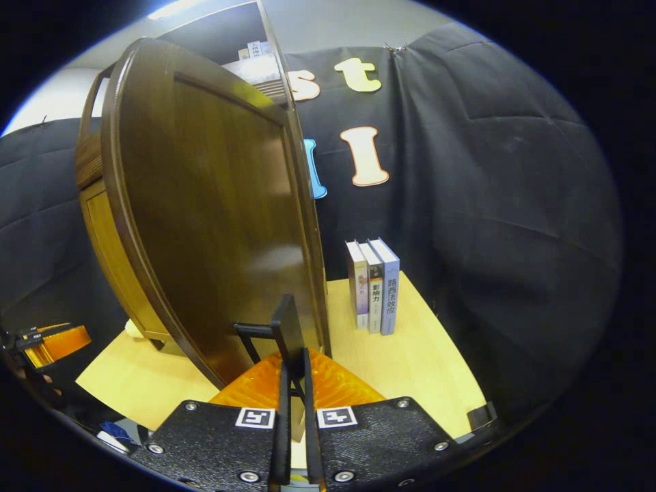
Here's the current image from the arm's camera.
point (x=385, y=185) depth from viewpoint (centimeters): 93.2
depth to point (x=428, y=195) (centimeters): 85.5
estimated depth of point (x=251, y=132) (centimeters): 18.4
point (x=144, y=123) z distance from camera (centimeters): 6.5
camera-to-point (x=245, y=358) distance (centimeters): 13.6
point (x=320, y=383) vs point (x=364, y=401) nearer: point (x=364, y=401)
